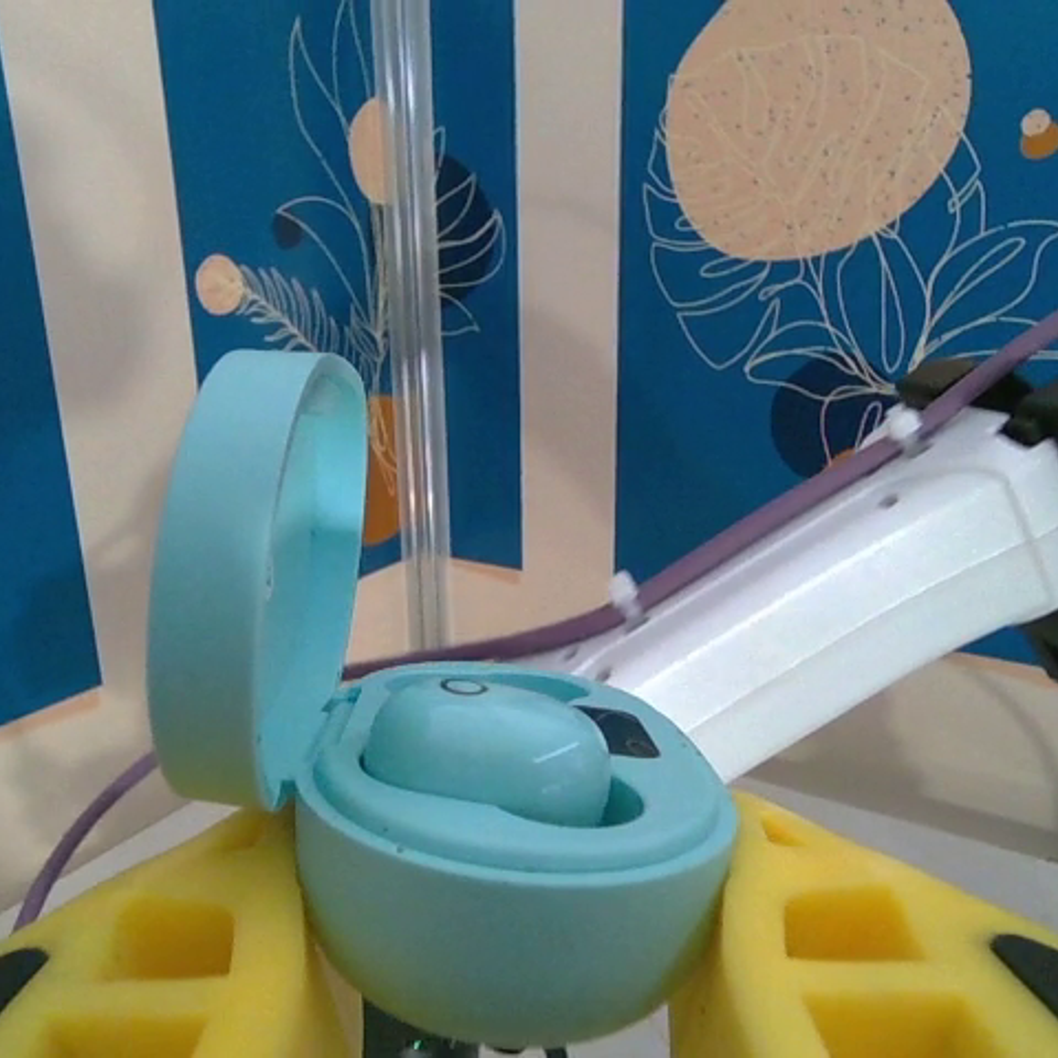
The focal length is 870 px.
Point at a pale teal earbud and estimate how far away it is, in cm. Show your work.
Position in the image: (486, 754)
Edge pixels: (376, 717), (612, 775)
Size in the image = sqrt((612 - 376)^2 + (775 - 717)^2) = 243 px
Actual size ≈ 2.1 cm
Depth = focal length * actual size / size in the image = 870 * 2.1 / 243 = 7.5 cm
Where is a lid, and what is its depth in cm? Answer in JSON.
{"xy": [239, 585], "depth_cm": 5.9}
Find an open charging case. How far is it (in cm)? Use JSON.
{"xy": [503, 893], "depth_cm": 6.0}
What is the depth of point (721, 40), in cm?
71.7
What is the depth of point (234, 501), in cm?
6.0
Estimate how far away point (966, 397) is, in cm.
26.3
